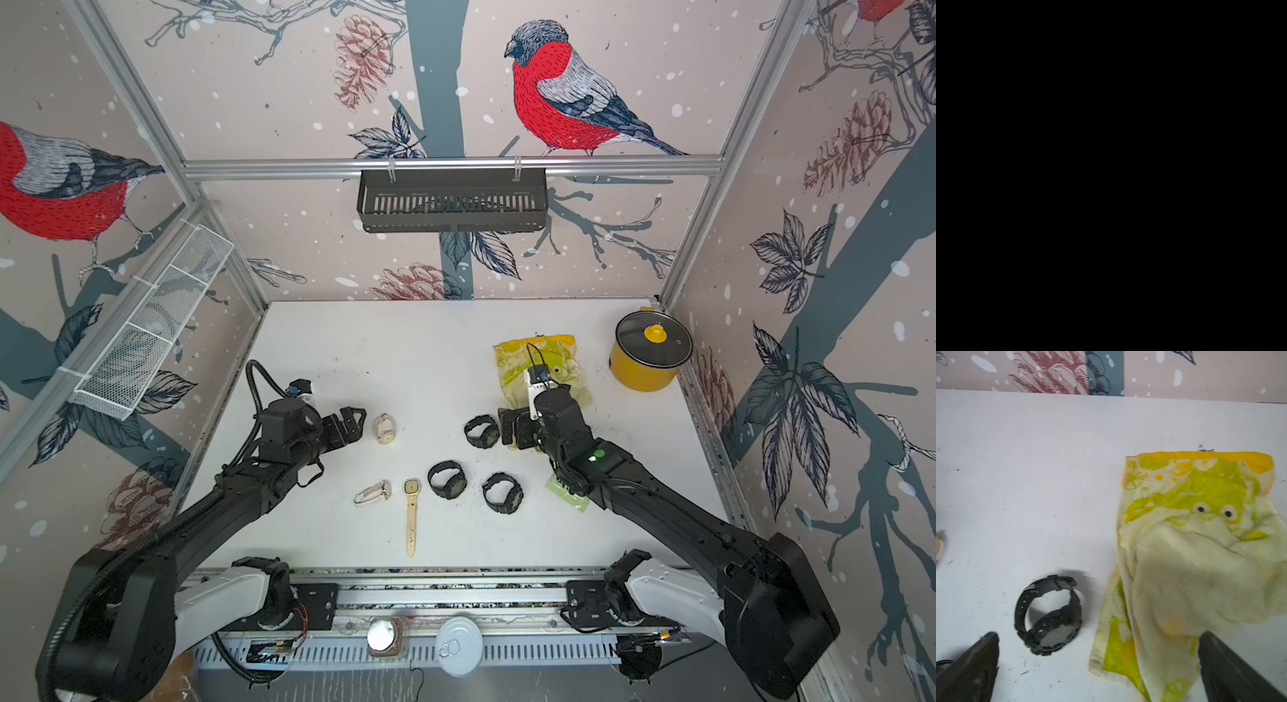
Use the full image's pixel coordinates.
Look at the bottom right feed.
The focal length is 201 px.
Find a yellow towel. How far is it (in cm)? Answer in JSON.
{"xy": [1201, 568], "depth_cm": 23.4}
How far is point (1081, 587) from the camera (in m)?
0.26
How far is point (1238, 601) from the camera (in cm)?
20.5
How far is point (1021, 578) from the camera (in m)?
0.27
